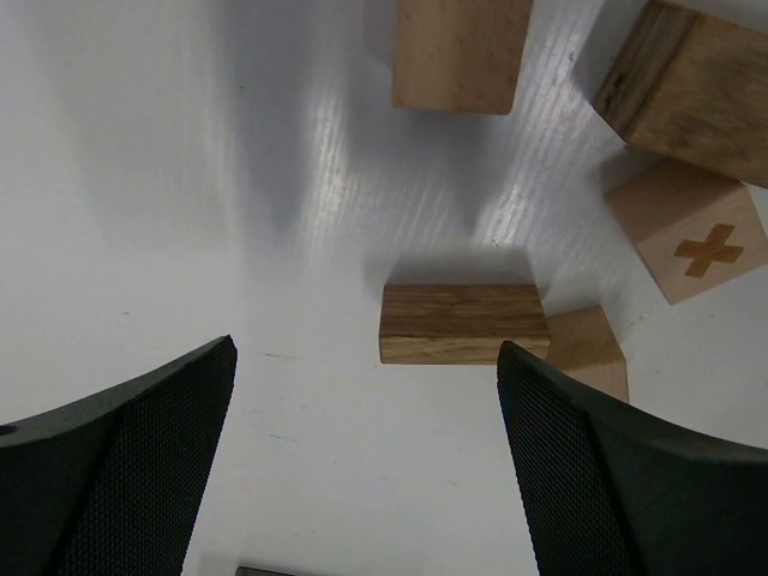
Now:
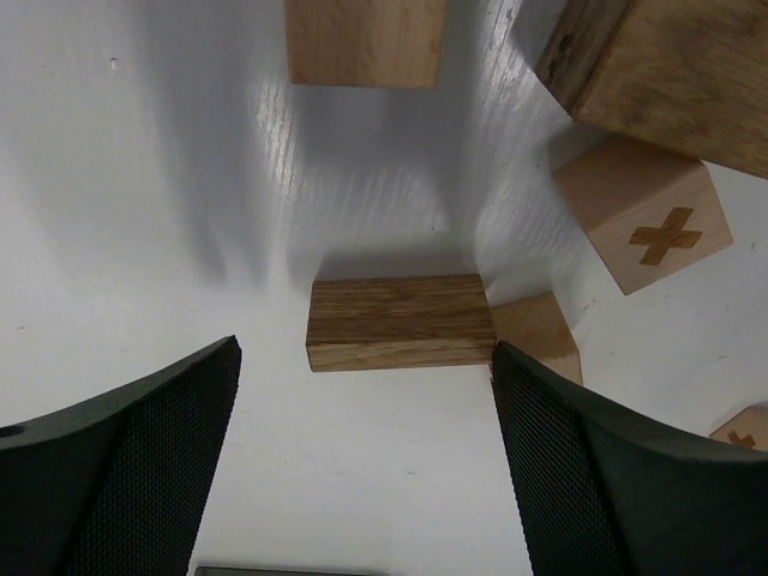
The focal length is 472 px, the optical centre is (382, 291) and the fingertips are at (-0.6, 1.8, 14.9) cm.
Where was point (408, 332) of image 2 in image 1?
[470, 330]
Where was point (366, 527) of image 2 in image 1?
[404, 539]
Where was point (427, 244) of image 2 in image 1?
[488, 255]
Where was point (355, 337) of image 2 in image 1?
[423, 332]
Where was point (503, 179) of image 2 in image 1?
[559, 199]
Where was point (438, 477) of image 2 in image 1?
[480, 489]
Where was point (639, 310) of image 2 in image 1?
[685, 326]
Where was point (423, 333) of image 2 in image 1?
[483, 331]
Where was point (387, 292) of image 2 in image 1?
[451, 296]
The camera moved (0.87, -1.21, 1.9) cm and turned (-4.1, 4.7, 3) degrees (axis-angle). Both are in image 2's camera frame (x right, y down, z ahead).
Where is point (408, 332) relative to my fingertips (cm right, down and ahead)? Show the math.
Match in image 1: (470, 330)
Lens distortion: small
Corrected for the turn = (470, 330) rotated by (4.1, -4.7, -3) degrees = (431, 292)
Parallax in y = 292 − 332 = -40 px
Pixels from centre = 292 − 291 = 1 px
Depth = (focal length × move down − pixels from centre × move ahead) / parallax = (472 × (-1.21) − 1 × 1.9) / (-40) = (-571.12 − 1.9) / (-40) = -573.02 / (-40) = 14.3 cm
Right of the camera = (x − centre x) × depth / focal length = (408 − 382) × 14.3 / 472 = 0.8 cm
Down from the camera = (y − centre y) × depth / focal length = (332 − 291) × 14.3 / 472 = 1.2 cm
Offset = (right, down, depth) − fingertips = (0.8, 1.2, 14.3) − (-0.6, 1.8, 14.9) = (1.4, -0.6, -0.6) cm
If I closed now, would that point be between the fingertips? yes
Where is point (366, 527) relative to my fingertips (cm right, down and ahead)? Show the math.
Match in image 1: (404, 539)
Lens distortion: small
Corrected for the turn = (404, 539) rotated by (4.1, -4.7, -3) degrees = (377, 497)
Parallax in y = 497 − 527 = -30 px
Pixels from centre = 497 − 291 = 206 px
Depth = (focal length × move down − pixels from centre × move ahead) / parallax = (472 × (-1.21) − 206 × 1.9) / (-30) = (-571.12 − 391.4) / (-30) = -962.52 / (-30) = 32.1 cm
Right of the camera ≈ -1.1 cm
Down from the camera ≈ 16.2 cm
Offset = (right, down, depth) − fingertips = (-1.1, 16.2, 32.1) − (-0.6, 1.8, 14.9) = (-0.5, 14.4, 17.2) cm
If I closed now, would that point be between the fingertips? no
